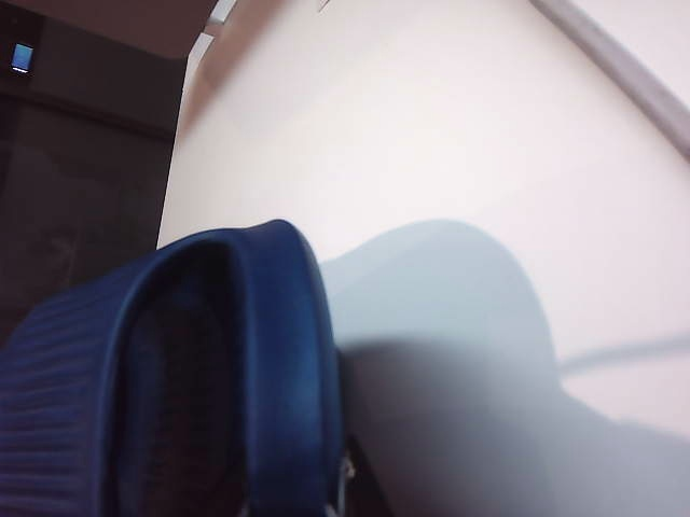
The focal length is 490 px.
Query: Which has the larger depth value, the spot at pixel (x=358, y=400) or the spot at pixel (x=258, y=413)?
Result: Comparing how far the spot at pixel (x=358, y=400) and the spot at pixel (x=258, y=413) are from the camera, the farther is the spot at pixel (x=358, y=400).
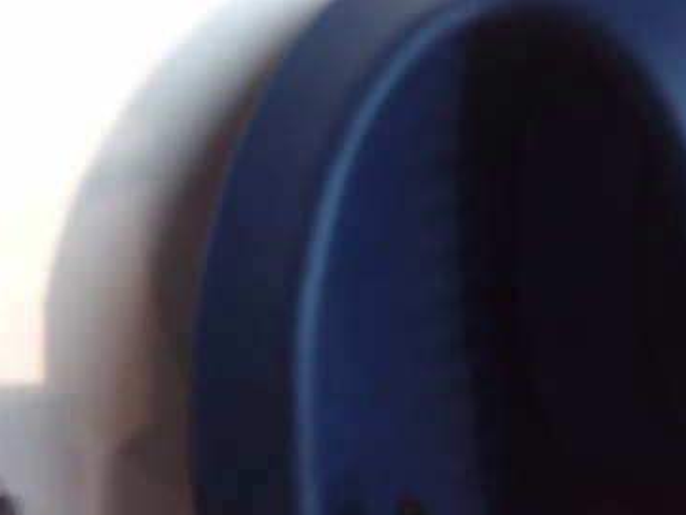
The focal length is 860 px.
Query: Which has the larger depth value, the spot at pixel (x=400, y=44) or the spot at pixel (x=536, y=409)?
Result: Comparing how far the spot at pixel (x=400, y=44) and the spot at pixel (x=536, y=409) are from the camera, the farther is the spot at pixel (x=536, y=409).
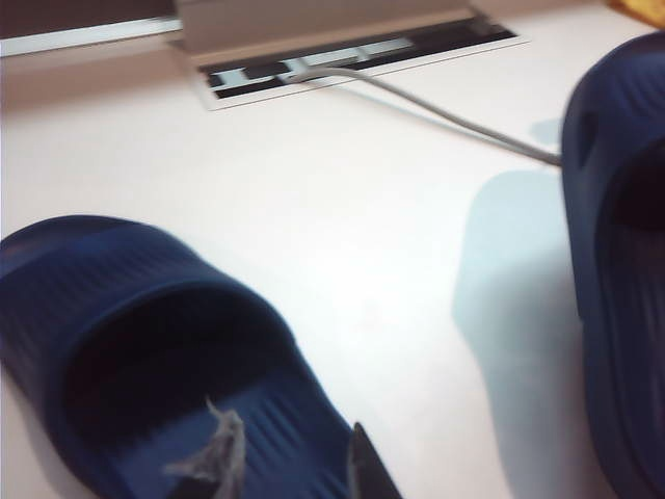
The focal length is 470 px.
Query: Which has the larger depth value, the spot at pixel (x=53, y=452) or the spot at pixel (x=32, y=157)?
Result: Comparing how far the spot at pixel (x=53, y=452) and the spot at pixel (x=32, y=157) are from the camera, the farther is the spot at pixel (x=32, y=157).
